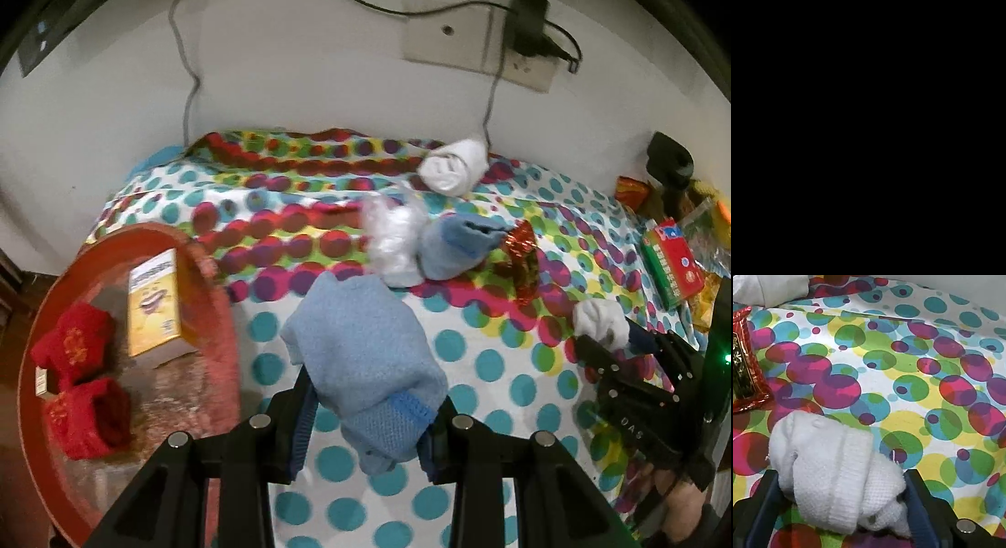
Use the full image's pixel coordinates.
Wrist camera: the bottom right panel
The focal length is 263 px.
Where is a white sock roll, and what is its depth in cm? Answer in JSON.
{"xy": [837, 469], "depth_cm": 9.5}
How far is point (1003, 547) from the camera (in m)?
0.065
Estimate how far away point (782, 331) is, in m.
0.209
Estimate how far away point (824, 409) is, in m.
0.160
